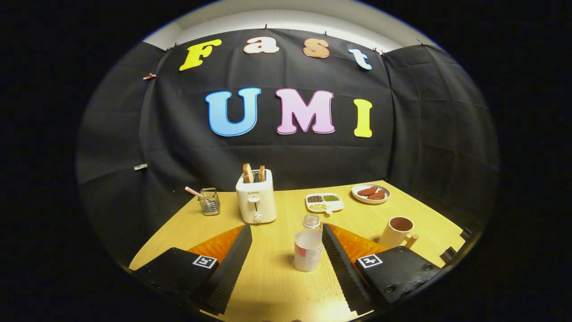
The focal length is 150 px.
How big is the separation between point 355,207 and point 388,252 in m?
0.519

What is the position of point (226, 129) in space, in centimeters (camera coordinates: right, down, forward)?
(-32.0, -21.8, 67.6)

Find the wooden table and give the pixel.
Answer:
(277,286)

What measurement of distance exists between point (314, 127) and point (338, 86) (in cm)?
36.9

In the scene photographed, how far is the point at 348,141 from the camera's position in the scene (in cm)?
84.2

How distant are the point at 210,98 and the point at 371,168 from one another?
44.75 inches

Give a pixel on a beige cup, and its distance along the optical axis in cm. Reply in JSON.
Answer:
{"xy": [396, 230], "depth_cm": 24.4}

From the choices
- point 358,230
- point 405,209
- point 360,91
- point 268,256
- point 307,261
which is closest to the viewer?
point 307,261

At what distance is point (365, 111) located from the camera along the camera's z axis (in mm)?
830

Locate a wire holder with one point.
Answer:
(209, 201)

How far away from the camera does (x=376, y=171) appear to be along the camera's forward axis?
3.130 ft

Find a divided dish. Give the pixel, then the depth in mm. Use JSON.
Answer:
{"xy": [324, 202], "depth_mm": 553}

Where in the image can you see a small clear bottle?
[309, 248]

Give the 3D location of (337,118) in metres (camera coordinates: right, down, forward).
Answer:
(0.285, -0.331, 0.796)

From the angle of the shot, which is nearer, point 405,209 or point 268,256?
point 268,256

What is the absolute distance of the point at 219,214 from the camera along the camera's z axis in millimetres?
481

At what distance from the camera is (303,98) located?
0.727 m

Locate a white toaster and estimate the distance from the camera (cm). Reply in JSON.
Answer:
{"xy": [255, 200], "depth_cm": 39.0}

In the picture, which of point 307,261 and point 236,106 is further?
point 236,106

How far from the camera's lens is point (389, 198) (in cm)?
56.1

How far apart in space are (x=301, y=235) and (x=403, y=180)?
3.818ft

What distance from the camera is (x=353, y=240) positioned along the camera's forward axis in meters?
0.100

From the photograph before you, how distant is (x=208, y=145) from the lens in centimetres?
66.4
